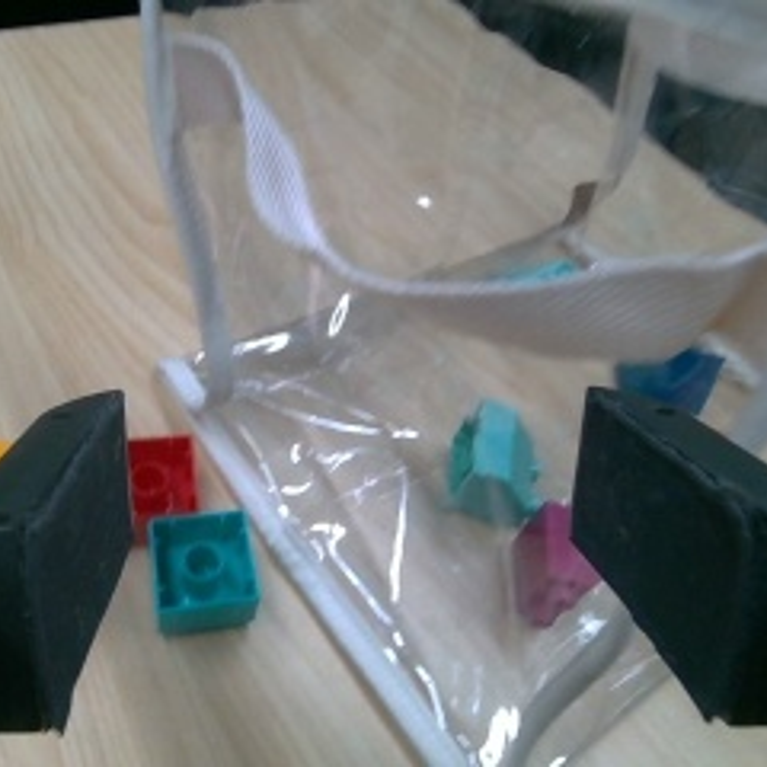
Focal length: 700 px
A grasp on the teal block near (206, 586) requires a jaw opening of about 3 cm.
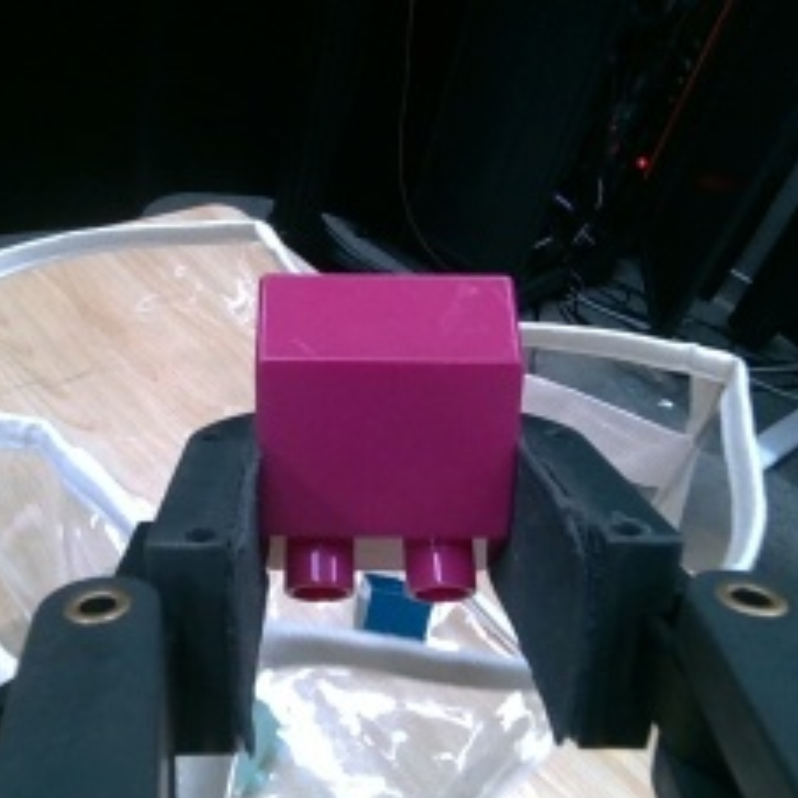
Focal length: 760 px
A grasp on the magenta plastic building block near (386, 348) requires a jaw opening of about 3 cm.
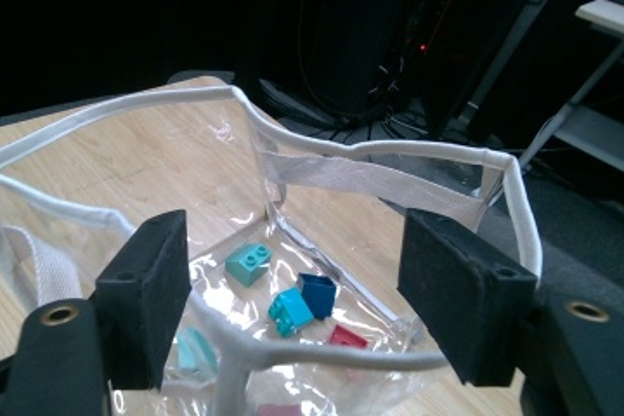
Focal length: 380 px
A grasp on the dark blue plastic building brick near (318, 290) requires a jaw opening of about 3 cm.
